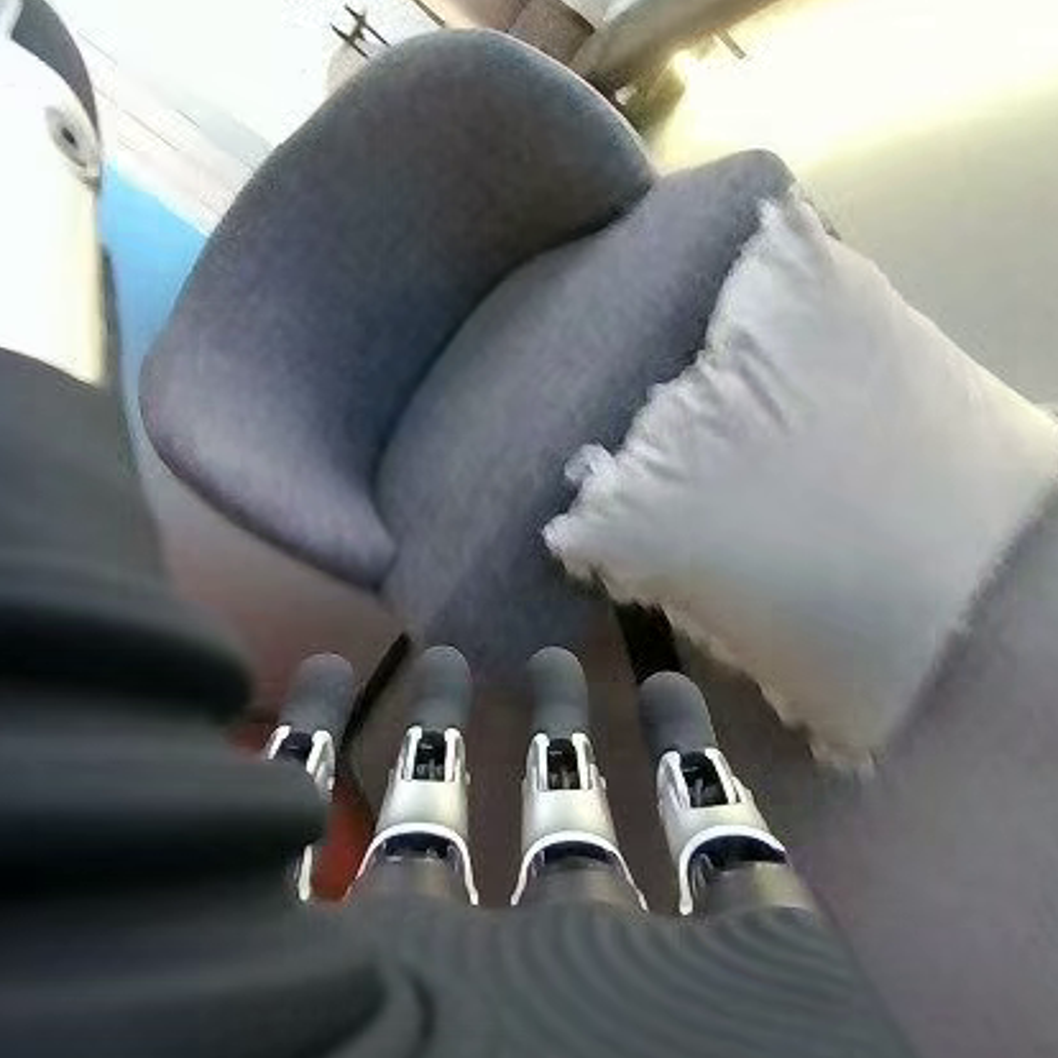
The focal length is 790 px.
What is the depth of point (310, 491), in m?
0.941
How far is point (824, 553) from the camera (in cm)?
68.2
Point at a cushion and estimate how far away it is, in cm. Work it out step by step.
Position in the image: (813, 497)
Edges: (704, 644), (932, 326)
Size in the image = √((932 − 704)² + (644 − 326)²) = 391 px
Physical size ≈ 34.9 cm
Distance from the camera = focal length × physical size / size in the image = 790 × 34.9 / 391 = 70.5 cm
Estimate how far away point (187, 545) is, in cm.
146.3
